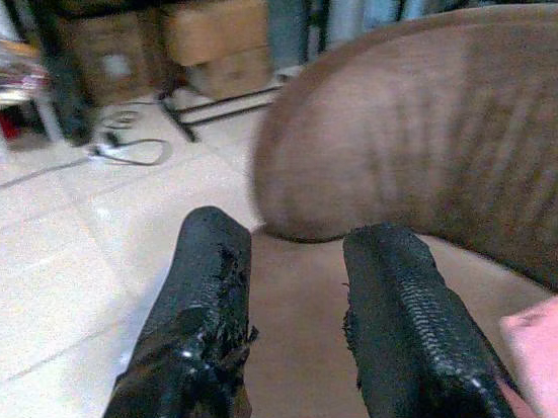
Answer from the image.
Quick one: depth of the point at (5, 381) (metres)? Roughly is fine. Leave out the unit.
0.92
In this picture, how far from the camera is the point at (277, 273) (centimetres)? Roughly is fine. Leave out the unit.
65
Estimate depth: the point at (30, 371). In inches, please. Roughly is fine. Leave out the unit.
37
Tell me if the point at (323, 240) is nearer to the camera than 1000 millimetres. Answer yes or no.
yes
